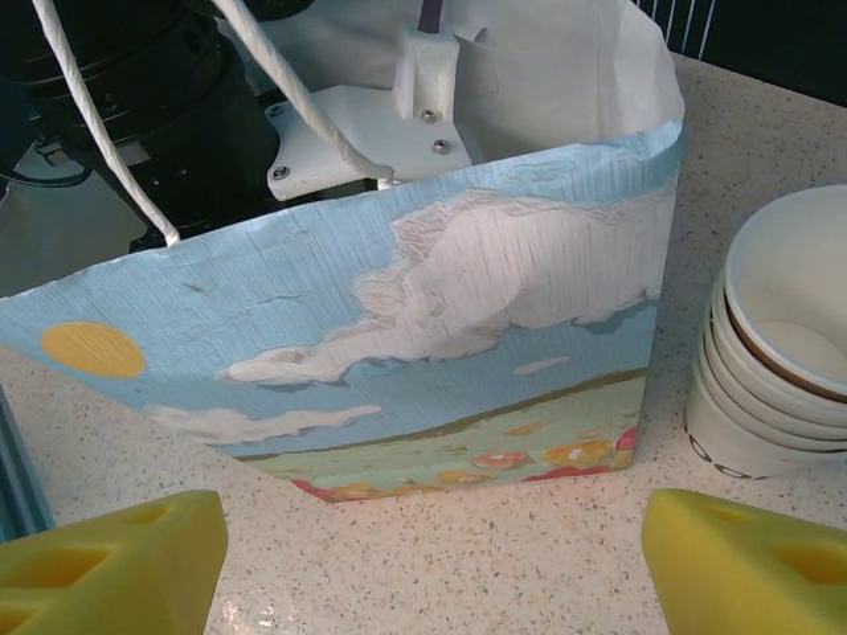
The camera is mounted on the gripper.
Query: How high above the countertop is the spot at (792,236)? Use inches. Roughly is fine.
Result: 6
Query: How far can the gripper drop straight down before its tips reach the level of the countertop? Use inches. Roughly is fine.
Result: 10
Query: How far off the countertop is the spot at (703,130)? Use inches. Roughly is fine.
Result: 0
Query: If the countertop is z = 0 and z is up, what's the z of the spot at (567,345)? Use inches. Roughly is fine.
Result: 8
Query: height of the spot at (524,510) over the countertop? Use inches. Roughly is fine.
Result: 0
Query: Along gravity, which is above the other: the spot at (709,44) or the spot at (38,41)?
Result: spot at (38,41)
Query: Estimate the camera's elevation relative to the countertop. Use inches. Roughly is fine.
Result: 14
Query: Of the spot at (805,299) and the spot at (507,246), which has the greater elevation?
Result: spot at (507,246)
